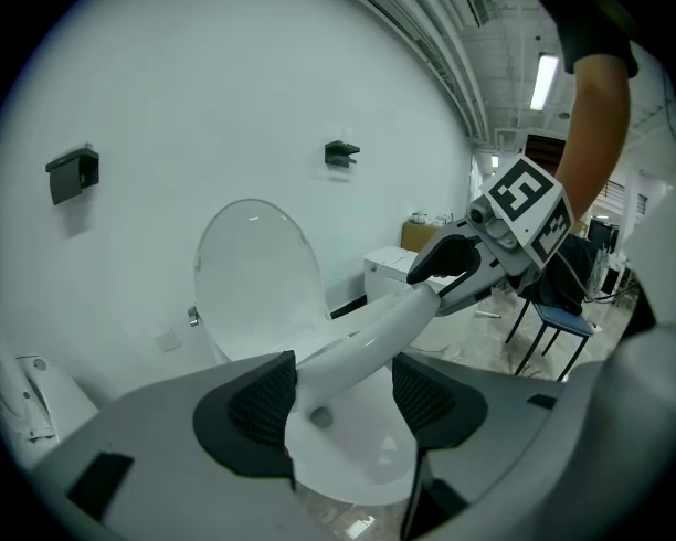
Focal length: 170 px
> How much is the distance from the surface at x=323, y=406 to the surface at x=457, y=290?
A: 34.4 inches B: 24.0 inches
B
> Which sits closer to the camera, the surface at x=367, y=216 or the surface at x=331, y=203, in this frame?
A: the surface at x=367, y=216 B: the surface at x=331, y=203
B
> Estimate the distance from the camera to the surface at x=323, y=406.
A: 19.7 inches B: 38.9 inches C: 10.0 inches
A
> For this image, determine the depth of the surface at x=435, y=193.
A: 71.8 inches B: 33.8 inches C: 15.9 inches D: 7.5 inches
A
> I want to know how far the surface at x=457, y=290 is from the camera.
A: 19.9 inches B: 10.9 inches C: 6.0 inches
C
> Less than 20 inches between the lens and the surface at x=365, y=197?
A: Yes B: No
B
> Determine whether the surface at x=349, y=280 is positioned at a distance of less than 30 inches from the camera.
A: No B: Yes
A
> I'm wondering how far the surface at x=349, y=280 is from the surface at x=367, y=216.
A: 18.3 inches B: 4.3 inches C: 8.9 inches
A
